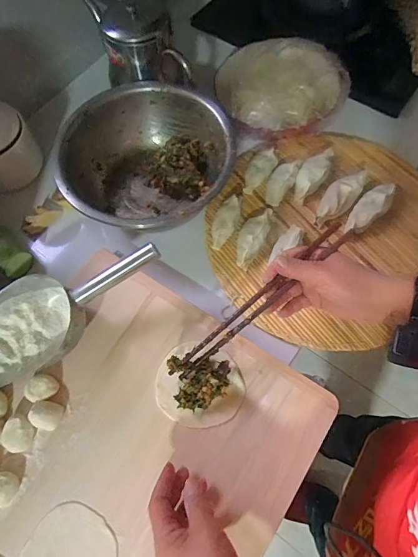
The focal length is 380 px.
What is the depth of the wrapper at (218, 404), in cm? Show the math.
Edges: (154, 384), (245, 384)
Real size ≈ 10.3 cm
Size in pixels = 245 - 154 = 91 px
Depth = focal length × real size / size in pixels = 380 × 10.3 / 91 = 43.0 cm
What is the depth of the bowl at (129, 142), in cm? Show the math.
Edges: (54, 156), (236, 156)
Real size ≈ 25.8 cm
Size in pixels = 236 - 54 = 182 px
Depth = focal length × real size / size in pixels = 380 × 25.8 / 182 = 53.9 cm
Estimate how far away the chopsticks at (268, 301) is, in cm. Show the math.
Edges: (186, 377), (339, 237)
Real size ≈ 22.7 cm
Size in pixels = √((339 - 186)² + (377 - 237)²) = 207 px
Depth = focal length × real size / size in pixels = 380 × 22.7 / 207 = 41.7 cm
